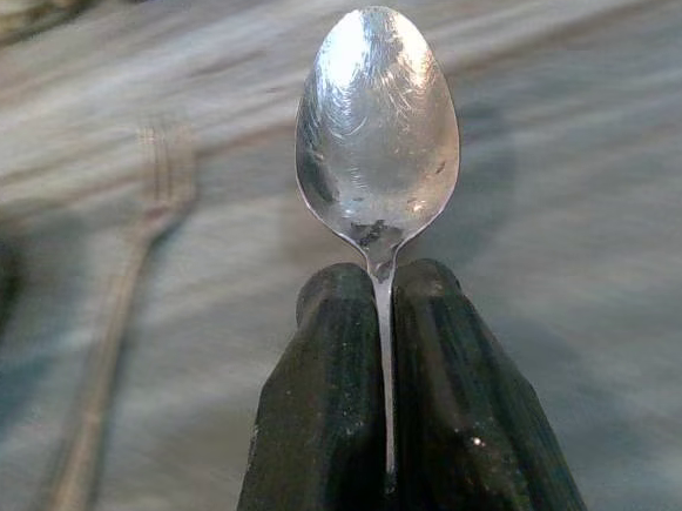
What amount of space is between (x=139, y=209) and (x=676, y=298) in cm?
16.2

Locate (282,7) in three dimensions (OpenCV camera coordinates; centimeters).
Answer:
(-3.0, -12.5, 23.9)

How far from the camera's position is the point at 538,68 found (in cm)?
14.8

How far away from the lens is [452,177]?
12.3 centimetres

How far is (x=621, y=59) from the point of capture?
0.453ft

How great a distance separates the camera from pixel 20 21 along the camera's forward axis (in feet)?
1.26

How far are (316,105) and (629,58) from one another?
3.67 inches

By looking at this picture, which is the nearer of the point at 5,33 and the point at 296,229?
the point at 296,229

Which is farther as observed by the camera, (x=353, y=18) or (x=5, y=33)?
(x=5, y=33)

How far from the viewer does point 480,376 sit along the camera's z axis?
0.06m

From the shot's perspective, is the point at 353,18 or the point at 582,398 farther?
the point at 353,18

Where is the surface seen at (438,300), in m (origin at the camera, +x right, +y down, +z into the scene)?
(0.016, 0.007, 0.077)

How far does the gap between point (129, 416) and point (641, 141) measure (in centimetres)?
14.7

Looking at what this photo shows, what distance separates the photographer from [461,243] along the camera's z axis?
117mm

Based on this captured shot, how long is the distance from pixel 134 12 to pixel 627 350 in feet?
1.13

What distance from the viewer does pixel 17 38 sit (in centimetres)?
36.5

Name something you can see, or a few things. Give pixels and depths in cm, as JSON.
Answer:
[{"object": "spoon", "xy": [376, 128], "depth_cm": 12.2}]

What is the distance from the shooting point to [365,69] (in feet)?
0.41
